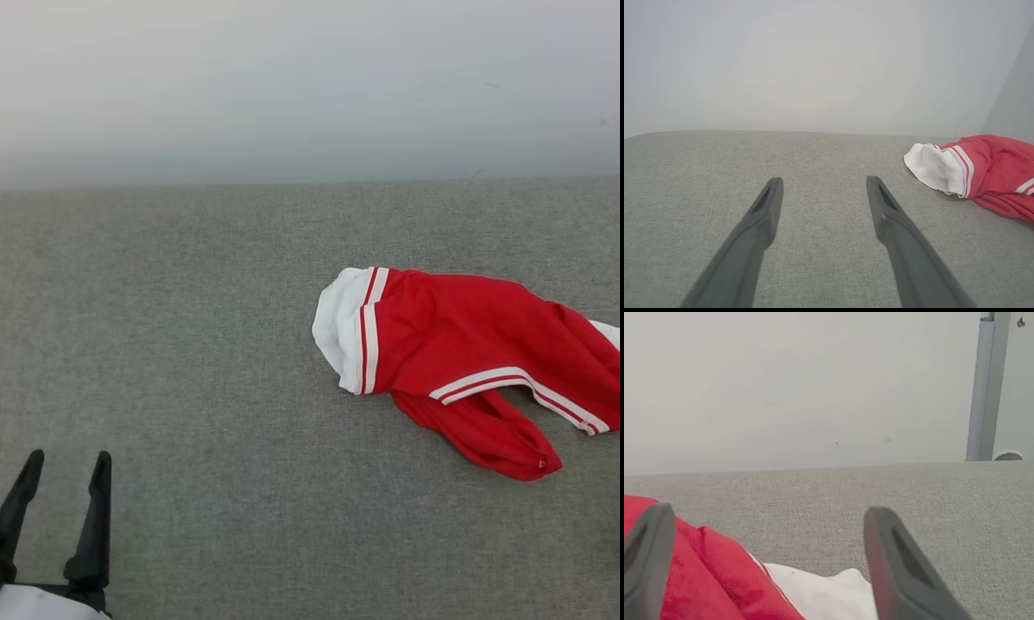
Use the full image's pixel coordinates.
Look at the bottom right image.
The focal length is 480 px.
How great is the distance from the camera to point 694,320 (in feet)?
1.804

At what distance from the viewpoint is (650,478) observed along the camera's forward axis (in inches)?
17.89

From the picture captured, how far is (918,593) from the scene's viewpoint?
8.5 centimetres

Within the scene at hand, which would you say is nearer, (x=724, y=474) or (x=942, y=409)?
(x=724, y=474)

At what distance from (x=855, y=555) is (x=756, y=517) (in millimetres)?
88

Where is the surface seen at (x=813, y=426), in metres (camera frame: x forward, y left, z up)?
(0.625, 0.021, 0.050)

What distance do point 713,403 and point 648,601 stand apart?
0.537 meters

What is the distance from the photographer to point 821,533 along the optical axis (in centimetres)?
36.2

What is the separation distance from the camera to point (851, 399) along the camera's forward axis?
615 millimetres

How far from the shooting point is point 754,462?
0.640 meters

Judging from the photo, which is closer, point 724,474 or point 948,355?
point 724,474

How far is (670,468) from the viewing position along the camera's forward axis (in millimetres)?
631

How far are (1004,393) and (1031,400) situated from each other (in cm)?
4.0

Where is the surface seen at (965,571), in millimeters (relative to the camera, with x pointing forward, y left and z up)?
(325, -85, -67)

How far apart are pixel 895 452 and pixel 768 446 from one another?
0.546 ft

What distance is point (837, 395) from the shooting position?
2.003 feet

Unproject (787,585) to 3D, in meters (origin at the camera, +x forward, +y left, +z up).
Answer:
(0.277, 0.024, -0.068)

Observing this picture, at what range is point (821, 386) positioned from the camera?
0.604 meters

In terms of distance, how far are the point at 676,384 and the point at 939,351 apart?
1.067 feet

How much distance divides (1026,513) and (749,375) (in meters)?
0.347
